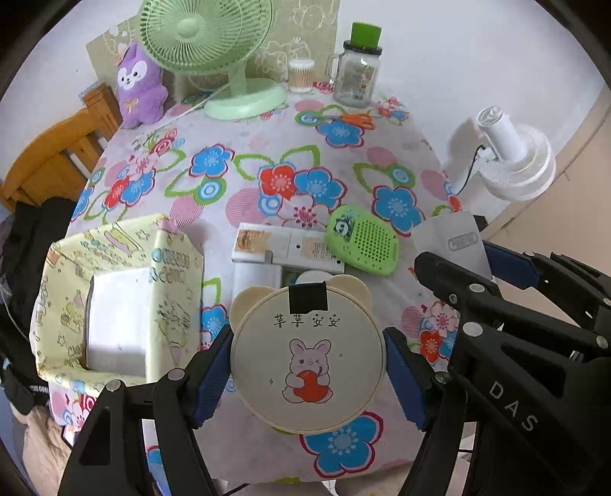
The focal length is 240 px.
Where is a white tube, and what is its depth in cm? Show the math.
Location: (253, 276)
Endpoints: (233, 282), (280, 284)
Apparent span = √((280 - 233)² + (284 - 282)²) = 47 px
Physical span ≈ 4.6 cm
Depth = focal length × physical span / apparent span = 240 × 4.6 / 47 = 23.5 cm
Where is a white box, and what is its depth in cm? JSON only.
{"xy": [118, 316], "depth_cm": 21.7}
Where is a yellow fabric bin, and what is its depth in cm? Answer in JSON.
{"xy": [114, 289], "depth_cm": 22.8}
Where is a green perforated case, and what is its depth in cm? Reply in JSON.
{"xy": [363, 240], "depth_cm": 25.3}
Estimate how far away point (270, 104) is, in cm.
37.3
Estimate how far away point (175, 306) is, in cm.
17.1
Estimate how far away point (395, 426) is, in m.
0.198
